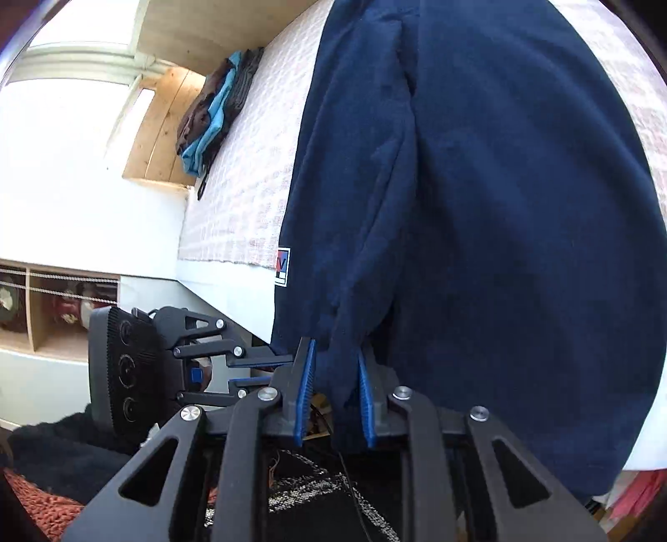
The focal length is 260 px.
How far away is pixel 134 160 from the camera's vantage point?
0.58 meters

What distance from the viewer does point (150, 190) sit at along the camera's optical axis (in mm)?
667

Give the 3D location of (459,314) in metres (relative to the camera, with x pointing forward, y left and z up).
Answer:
(0.117, -0.063, -0.018)

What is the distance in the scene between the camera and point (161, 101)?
0.57 meters

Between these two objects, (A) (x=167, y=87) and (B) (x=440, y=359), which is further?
(A) (x=167, y=87)

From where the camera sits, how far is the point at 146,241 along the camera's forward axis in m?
0.69

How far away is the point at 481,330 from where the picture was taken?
0.11m

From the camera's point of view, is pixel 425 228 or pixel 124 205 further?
pixel 124 205

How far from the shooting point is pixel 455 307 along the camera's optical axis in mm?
118

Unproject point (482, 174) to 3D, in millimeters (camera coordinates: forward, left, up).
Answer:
(107, -75, 52)

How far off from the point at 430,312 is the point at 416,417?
2.76 inches

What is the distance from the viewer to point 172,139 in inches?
25.08

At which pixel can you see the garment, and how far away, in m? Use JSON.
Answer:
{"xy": [500, 209], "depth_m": 0.101}

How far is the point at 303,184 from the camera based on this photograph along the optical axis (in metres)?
0.19

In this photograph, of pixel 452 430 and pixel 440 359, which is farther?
pixel 440 359

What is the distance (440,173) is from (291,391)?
12.7 cm

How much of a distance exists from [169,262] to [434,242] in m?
0.87

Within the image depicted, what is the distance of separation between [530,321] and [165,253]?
92.8cm
